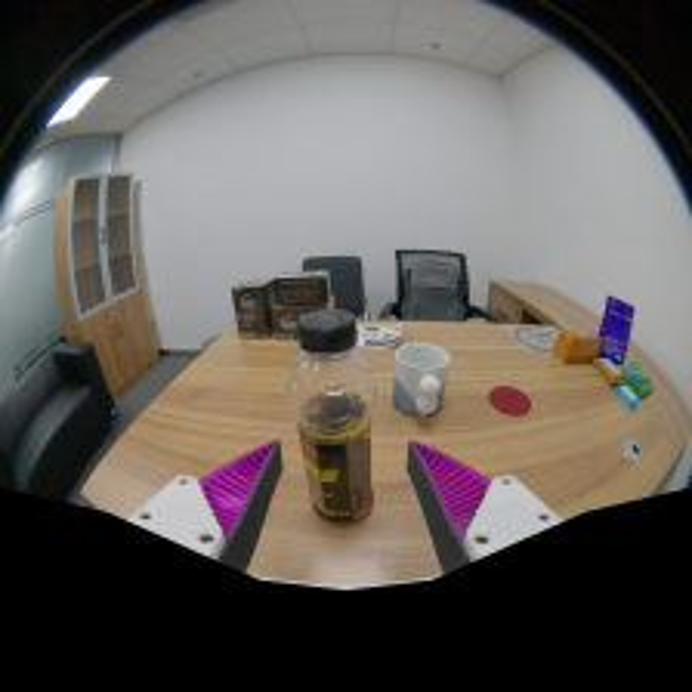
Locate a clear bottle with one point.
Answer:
(332, 424)

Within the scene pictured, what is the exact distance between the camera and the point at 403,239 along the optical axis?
1670 mm

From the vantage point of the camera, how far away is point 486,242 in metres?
1.608

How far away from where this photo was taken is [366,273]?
178.4 centimetres

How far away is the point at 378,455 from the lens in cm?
34.6

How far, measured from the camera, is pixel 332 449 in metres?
0.197

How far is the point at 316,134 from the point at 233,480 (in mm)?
1975

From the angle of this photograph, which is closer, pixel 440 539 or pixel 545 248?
pixel 440 539

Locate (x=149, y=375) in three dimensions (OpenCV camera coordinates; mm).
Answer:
(-1769, 276, 1918)

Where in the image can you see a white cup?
(421, 378)

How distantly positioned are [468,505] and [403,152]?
190.5 cm

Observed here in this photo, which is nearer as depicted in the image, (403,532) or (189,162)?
(403,532)

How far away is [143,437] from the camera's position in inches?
13.67

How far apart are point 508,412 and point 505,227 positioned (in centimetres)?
170.6

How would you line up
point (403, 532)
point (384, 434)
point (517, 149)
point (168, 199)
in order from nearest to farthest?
point (403, 532), point (384, 434), point (517, 149), point (168, 199)

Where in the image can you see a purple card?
(616, 322)

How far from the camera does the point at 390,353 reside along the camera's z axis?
0.617 meters

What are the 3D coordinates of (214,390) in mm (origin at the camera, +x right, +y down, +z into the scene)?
(-266, 93, 490)

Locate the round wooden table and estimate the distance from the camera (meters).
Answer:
(186,424), 0.391 meters

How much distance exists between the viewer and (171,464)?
30.6cm

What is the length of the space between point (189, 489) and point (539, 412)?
51.7 cm

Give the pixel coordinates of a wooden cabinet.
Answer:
[103, 267]
